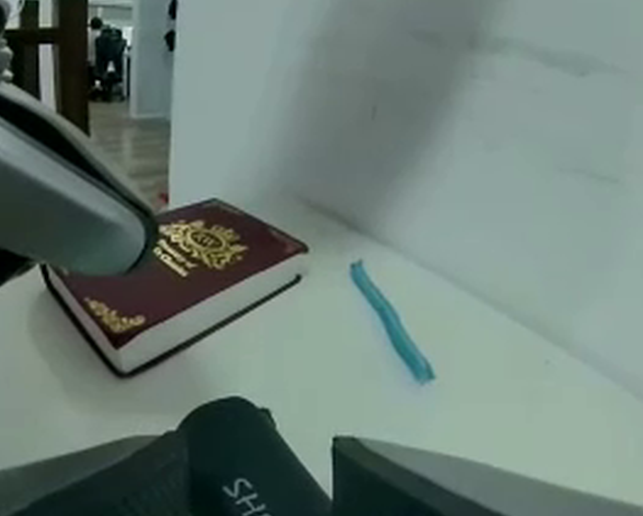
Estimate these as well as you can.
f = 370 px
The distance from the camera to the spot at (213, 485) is 0.158m.
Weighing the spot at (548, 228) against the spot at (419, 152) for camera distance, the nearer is the spot at (548, 228).
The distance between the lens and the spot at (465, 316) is 0.418m.
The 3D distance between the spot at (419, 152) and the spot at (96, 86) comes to 5.164m.
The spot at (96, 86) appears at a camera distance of 4.046m.
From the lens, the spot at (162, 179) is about 2.577m away.
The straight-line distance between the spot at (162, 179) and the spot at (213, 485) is 2.766m.
